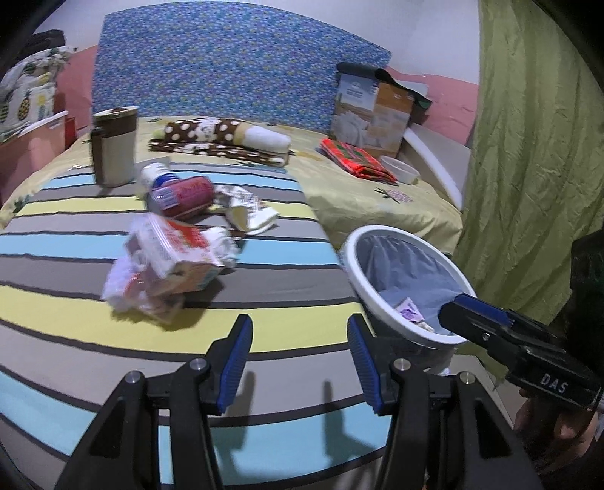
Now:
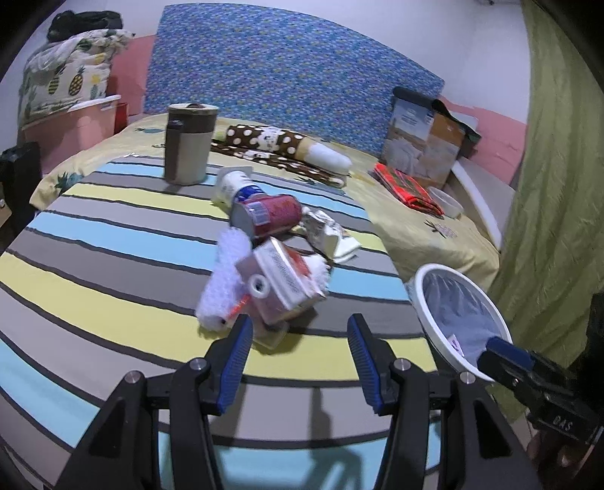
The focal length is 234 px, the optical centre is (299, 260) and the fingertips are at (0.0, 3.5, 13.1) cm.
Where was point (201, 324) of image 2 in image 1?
[113, 308]
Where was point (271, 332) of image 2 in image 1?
[169, 307]
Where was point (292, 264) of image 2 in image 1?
[173, 235]
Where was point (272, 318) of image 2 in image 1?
[154, 290]
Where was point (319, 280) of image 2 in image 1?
[217, 252]
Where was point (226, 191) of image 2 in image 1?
[145, 183]
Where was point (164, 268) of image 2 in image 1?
[90, 264]
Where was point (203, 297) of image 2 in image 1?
[106, 282]
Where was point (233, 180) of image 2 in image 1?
[150, 172]
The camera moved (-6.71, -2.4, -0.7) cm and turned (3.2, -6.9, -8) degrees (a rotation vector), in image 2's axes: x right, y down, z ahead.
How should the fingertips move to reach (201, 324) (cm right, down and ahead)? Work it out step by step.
In image 1: (113, 308)
Lens distortion: too large to triangulate
Estimated depth ≈ 16.8 cm
Right of the camera ≈ -7.8 cm
Down from the camera ≈ 5.1 cm
From the fingertips = (right, down, depth) - fingertips = (-7.8, 5.1, 16.8) - (0.0, 3.5, 13.1) = (-7.8, 1.6, 3.7) cm
Between the fingers? no
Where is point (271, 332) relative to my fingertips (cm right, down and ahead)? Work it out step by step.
In image 1: (169, 307)
Lens distortion: too large to triangulate
Estimated depth ≈ 17.8 cm
Right of the camera ≈ -2.2 cm
Down from the camera ≈ 5.8 cm
From the fingertips = (right, down, depth) - fingertips = (-2.2, 5.8, 17.8) - (0.0, 3.5, 13.1) = (-2.2, 2.3, 4.7) cm
Between the fingers? no
